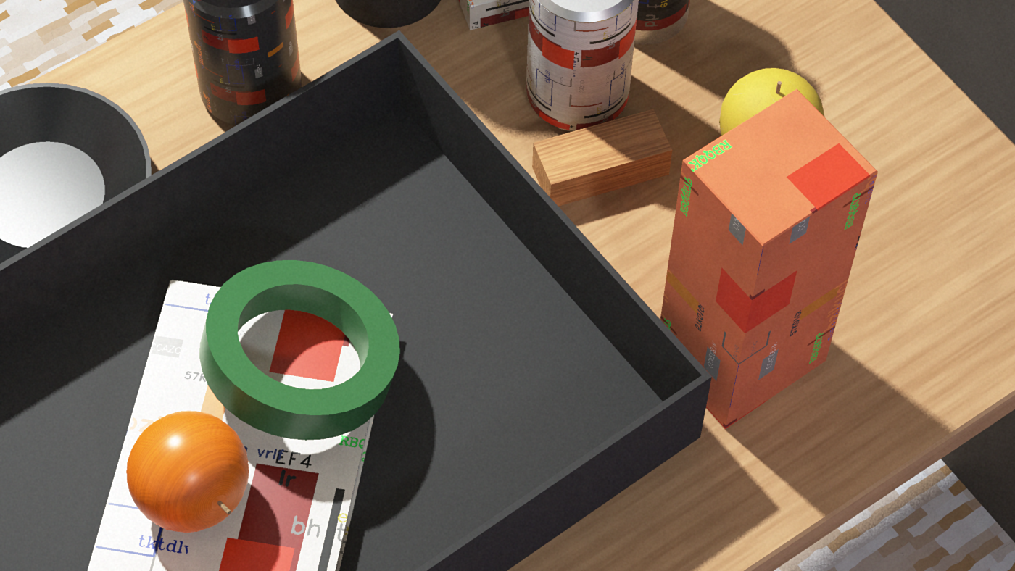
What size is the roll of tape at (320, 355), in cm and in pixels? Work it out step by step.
Actual span ≈ 11.0 cm
Opposite edges: (204, 326), (394, 374)
Span in the image = √((394 − 204)² + (374 − 326)²) = 196 px
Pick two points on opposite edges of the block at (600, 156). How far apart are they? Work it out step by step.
Actual span ≈ 4.2 cm
Opposite edges: (592, 126), (611, 191)
Span in the image = √((611 − 592)² + (191 − 126)²) = 68 px
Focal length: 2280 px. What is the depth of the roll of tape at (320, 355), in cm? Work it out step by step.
Depth = focal length × actual span / span in the image = 2280 × 11.0 / 196 = 128.0 cm
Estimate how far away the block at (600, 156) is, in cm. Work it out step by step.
Depth = focal length × actual span / span in the image = 2280 × 4.2 / 68 = 140.8 cm
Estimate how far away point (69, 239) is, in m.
1.328
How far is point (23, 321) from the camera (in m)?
1.361
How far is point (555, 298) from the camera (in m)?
1.385
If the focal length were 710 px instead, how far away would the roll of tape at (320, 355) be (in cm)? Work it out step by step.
Depth = focal length × actual span / span in the image = 710 × 11.0 / 196 = 39.8 cm
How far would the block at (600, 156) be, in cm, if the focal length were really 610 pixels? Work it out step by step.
Depth = focal length × actual span / span in the image = 610 × 4.2 / 68 = 37.7 cm
